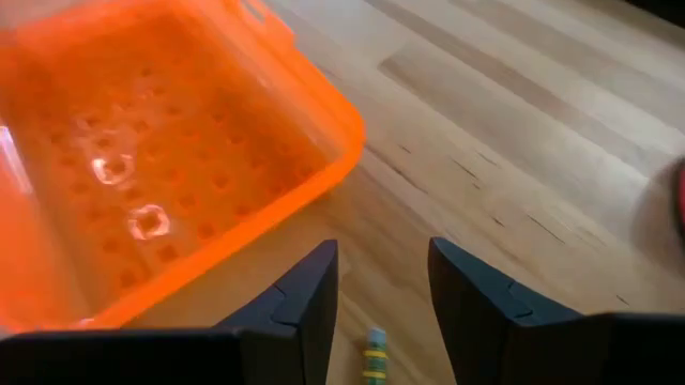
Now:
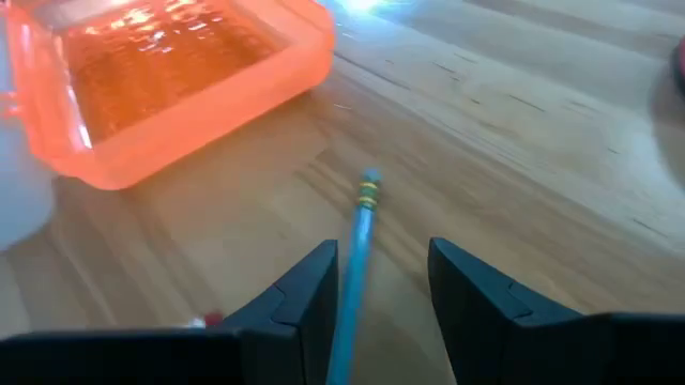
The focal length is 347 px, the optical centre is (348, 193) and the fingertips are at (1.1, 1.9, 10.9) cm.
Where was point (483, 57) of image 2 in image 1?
[504, 159]
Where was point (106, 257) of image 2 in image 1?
out of view
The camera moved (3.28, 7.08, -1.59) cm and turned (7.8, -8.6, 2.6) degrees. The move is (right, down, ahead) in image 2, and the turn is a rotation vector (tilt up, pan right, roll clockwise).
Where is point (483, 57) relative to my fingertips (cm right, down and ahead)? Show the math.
In image 1: (504, 159)
Lens distortion: small
Without the rotation = (504, 159) rotated by (-7.8, 8.6, -2.6) degrees = (570, 197)
Parallax in y = 197 - 57 = 140 px
Pixels from centre = 197 - 193 = 4 px
Depth = (focal length * move down - pixels from centre * move ahead) / parallax = (347 * 7.08 - 4 * (-1.59)) / 140 = (2456.76 - (-6.36)) / 140 = 2463.12 / 140 = 17.6 cm
Right of the camera = (x - centre x) * depth / focal length = (483 - 348) * 17.6 / 347 = 6.8 cm
Down from the camera = (y - centre y) * depth / focal length = (57 - 193) * 17.6 / 347 = -6.9 cm
From the fingertips = (right, down, depth) - fingertips = (6.8, -6.9, 17.6) - (1.1, 1.9, 10.9) = (5.7, -8.8, 6.7) cm
Between the fingers? no
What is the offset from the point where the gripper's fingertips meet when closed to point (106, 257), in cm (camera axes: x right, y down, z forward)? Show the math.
In image 1: out of view, so can't triangulate
Estimated depth ~ 13.3 cm
Right of the camera = (x - centre x) * depth / focal length = (106 - 348) * 13.3 / 347 = -9.3 cm
Down from the camera = (y - centre y) * depth / focal length = (257 - 193) * 13.3 / 347 = 2.5 cm
From the fingertips = (right, down, depth) - fingertips = (-9.3, 2.5, 13.3) - (1.1, 1.9, 10.9) = (-10.4, 0.6, 2.4) cm
Between the fingers? no
